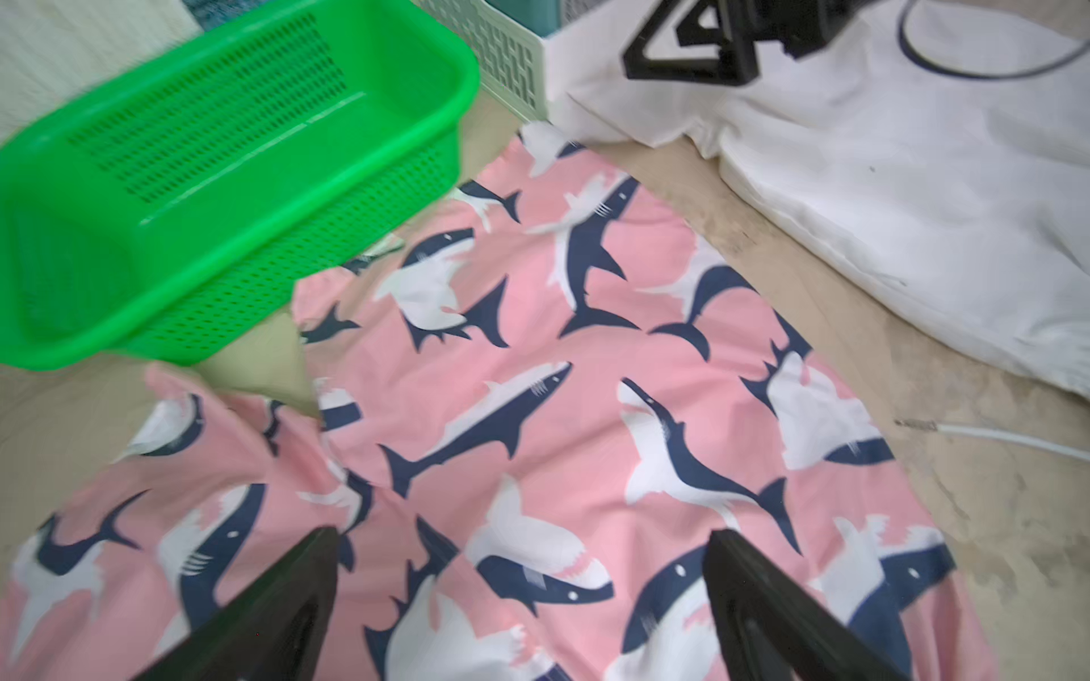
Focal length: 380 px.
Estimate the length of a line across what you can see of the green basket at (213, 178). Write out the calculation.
Real size ≈ 24.1 cm
Edges: (154, 60), (287, 300)
Apparent size = √((287 − 154)² + (300 − 60)²) = 274 px
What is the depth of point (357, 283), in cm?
33.4
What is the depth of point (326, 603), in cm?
9.0
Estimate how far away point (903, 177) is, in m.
0.296
